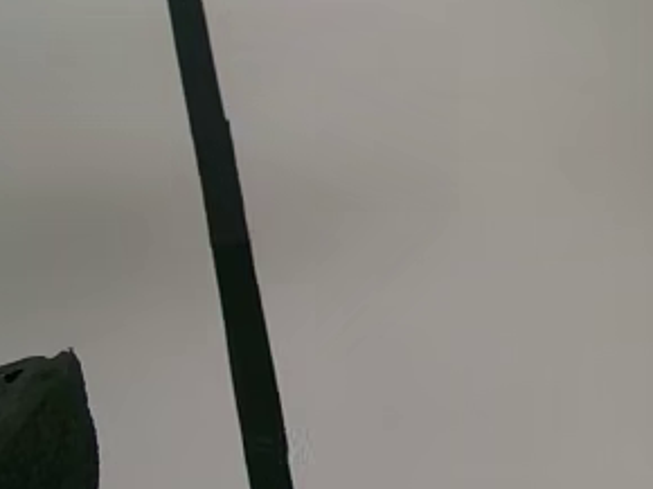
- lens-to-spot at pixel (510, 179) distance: 47.8 centimetres
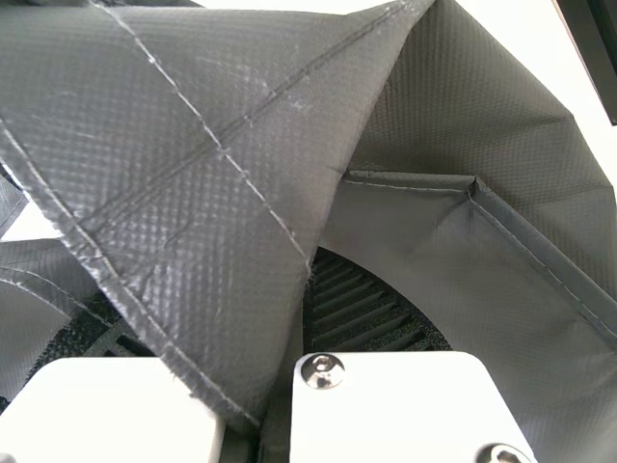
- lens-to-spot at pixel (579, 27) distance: 28.1 centimetres
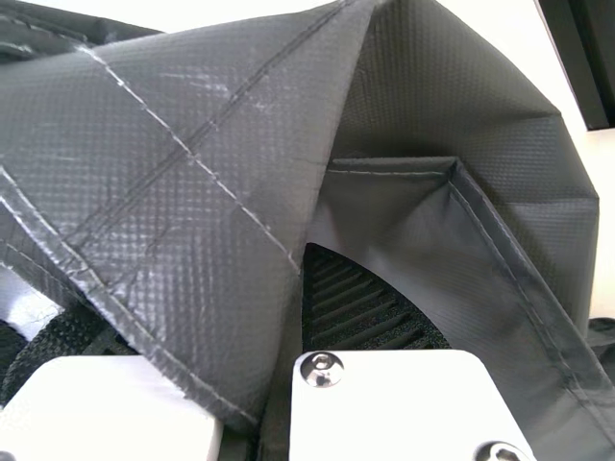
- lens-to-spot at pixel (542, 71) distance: 30.7 centimetres
